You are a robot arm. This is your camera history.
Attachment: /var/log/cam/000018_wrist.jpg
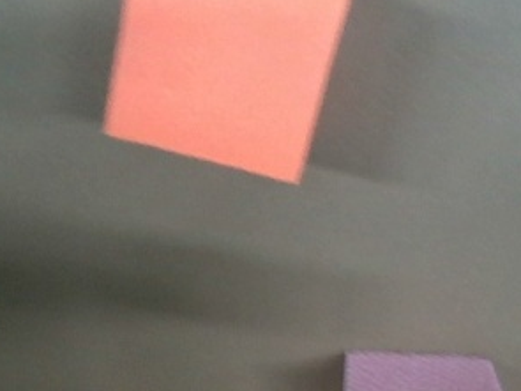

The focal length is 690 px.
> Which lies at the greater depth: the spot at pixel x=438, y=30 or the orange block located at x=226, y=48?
the spot at pixel x=438, y=30
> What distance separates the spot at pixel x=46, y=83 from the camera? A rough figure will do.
26cm
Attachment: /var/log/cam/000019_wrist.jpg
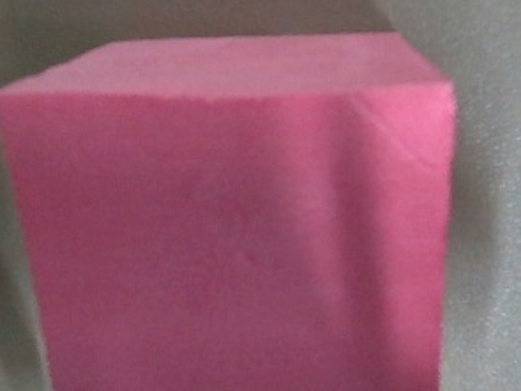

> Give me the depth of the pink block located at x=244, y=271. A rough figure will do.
10cm
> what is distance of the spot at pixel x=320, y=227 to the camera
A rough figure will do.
9cm
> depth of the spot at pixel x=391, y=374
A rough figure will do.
10cm
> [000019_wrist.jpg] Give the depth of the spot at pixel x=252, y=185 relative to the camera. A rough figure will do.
9cm
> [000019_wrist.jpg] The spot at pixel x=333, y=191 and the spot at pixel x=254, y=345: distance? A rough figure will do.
3cm
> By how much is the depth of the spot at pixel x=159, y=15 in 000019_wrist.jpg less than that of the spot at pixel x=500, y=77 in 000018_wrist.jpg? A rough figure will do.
10cm
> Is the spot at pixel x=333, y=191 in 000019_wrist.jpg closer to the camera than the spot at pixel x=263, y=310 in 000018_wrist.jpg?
yes
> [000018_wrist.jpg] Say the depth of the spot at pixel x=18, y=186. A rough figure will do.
28cm
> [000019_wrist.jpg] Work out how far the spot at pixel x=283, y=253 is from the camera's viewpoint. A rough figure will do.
10cm
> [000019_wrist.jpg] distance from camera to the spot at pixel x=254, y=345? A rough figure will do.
10cm
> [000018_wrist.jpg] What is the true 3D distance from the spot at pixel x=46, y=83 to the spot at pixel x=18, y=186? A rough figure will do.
4cm
